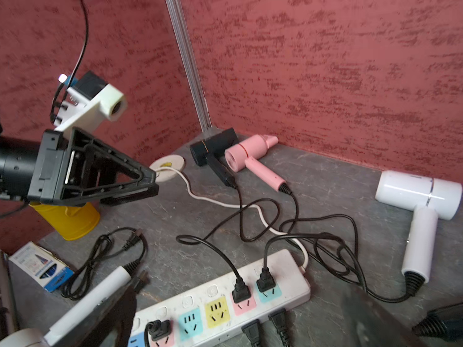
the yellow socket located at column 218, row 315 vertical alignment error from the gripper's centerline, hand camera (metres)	down 0.217
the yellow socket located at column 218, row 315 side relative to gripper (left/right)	left
